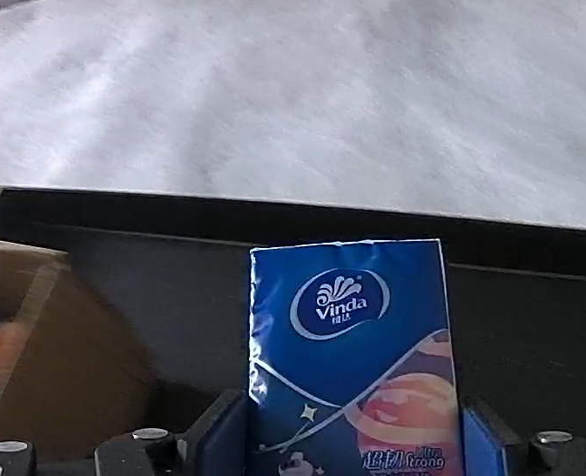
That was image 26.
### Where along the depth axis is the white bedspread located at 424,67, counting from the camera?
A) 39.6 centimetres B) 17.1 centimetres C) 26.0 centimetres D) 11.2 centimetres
A)

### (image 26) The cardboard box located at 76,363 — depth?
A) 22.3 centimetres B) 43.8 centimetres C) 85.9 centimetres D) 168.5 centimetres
A)

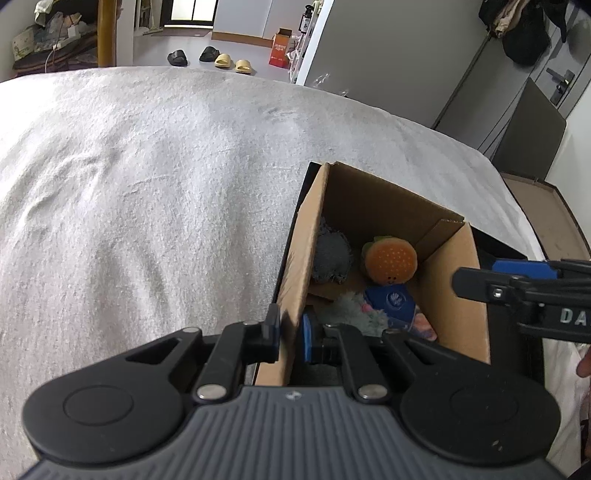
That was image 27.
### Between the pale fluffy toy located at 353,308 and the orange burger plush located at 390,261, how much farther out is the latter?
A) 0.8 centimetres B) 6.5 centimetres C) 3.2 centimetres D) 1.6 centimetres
B)

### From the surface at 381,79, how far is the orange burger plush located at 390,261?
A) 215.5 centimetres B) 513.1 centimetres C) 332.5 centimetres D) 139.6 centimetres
D)

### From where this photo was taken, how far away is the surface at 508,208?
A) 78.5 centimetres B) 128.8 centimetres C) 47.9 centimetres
C)

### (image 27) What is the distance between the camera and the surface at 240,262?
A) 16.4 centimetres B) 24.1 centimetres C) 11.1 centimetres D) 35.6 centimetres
B)

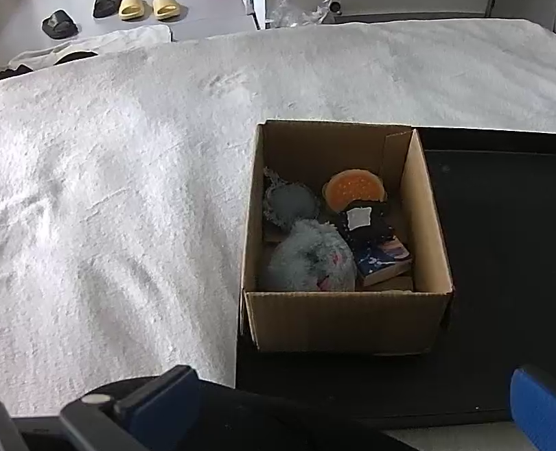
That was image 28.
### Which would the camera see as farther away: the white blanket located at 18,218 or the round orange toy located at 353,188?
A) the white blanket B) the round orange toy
A)

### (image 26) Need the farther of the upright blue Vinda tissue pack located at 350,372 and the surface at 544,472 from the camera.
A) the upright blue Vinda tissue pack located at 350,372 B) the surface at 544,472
A)

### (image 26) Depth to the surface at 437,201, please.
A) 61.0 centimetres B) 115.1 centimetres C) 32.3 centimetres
C)

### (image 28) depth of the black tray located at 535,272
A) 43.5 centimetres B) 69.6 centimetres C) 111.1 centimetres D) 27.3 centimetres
A)

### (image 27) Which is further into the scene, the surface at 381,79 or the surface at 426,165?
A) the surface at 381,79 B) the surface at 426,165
A)

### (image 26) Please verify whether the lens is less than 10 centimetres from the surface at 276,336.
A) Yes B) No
B)

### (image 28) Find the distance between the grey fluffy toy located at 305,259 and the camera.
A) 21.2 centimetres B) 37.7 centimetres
B)

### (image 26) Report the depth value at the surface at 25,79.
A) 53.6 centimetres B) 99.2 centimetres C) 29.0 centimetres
A)

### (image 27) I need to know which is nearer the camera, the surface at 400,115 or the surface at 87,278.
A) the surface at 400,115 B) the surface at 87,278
B)

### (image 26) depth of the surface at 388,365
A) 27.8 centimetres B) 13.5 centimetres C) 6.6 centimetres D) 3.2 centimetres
B)

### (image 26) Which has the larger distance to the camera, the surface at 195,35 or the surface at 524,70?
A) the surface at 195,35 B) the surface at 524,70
A)

